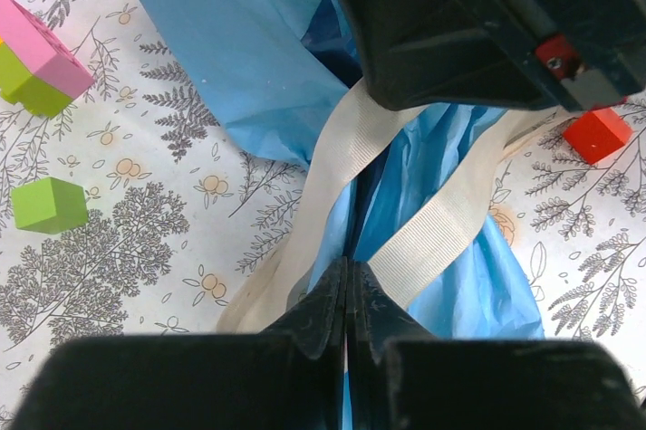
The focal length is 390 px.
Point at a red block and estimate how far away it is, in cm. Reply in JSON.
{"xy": [597, 135], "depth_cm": 20.6}
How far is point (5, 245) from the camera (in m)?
0.244
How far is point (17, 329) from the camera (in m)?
0.234
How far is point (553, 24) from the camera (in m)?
0.062
